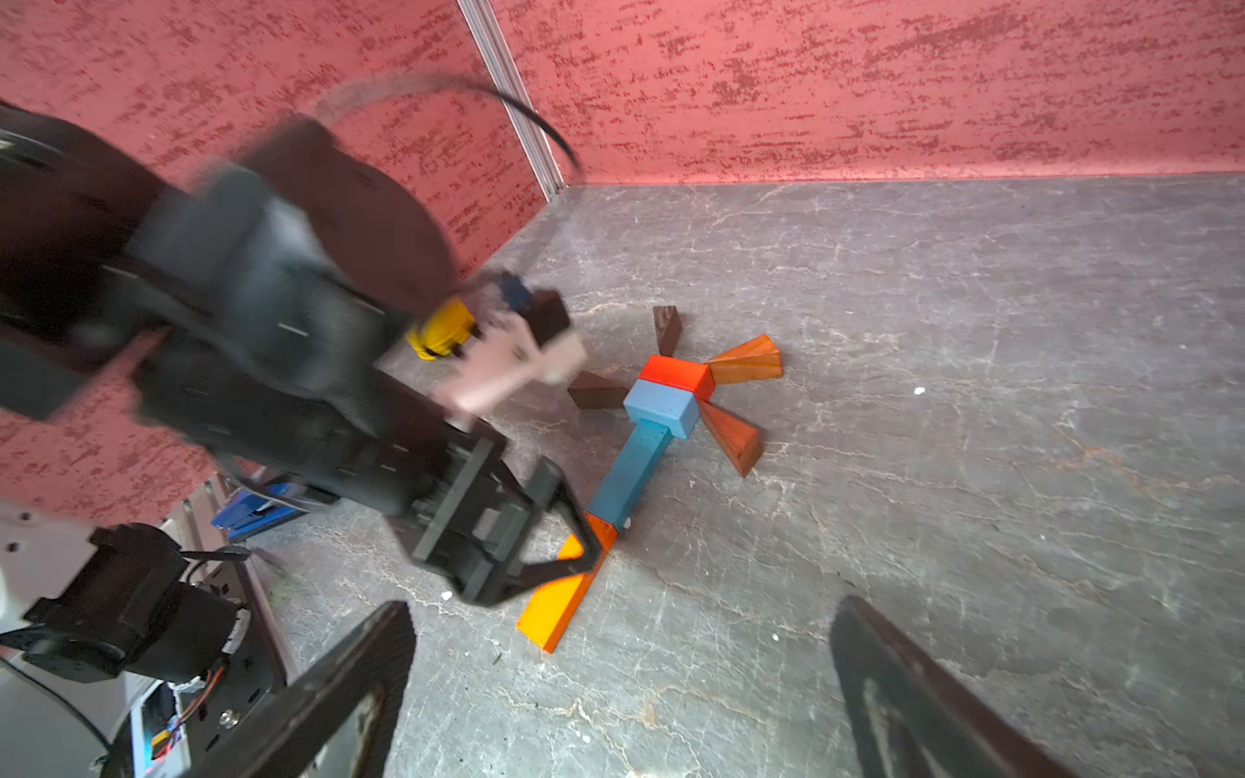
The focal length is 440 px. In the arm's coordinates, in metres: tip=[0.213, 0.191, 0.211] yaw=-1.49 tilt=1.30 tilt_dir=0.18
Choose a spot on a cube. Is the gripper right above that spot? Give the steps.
Cube: at (672, 394)
Where the gripper would land: (752, 774)
Offset right in the picture ≈ -0.011 m
Offset up in the picture ≈ 0.232 m
Picture right, in the arm's axes = (cos(yaw), sin(yaw)) = (cos(-1.49), sin(-1.49)) = (0.081, -0.997)
Picture up, in the arm's axes = (-sin(yaw), cos(yaw)) = (0.997, 0.081)
Move = offset right × picture right + offset up × picture up = -0.011 × (0.081, -0.997) + 0.232 × (0.997, 0.081) = (0.230, 0.030) m
Goal = tip + move = (0.213, 0.191) + (0.230, 0.030) = (0.443, 0.221) m
Distance to move = √(0.230² + 0.030²) = 0.232 m
Lined up (within 0.02 m)? 0.232 ≥ 0.02, so no
